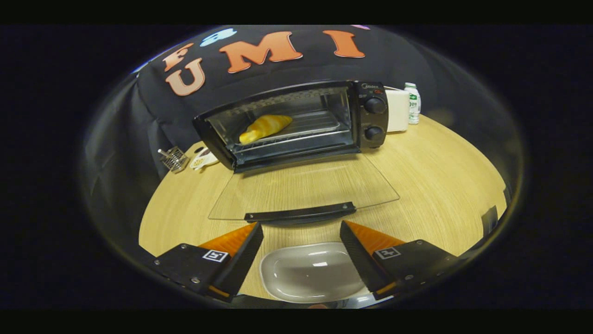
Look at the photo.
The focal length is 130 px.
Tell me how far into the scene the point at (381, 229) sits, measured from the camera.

170 mm

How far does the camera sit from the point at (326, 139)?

312 mm

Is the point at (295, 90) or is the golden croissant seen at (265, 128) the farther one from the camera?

The golden croissant seen at (265, 128)

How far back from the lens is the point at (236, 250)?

93 mm

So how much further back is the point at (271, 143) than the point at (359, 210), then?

131 mm

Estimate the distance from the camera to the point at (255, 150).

354 mm

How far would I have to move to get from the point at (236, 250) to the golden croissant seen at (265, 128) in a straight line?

334 mm

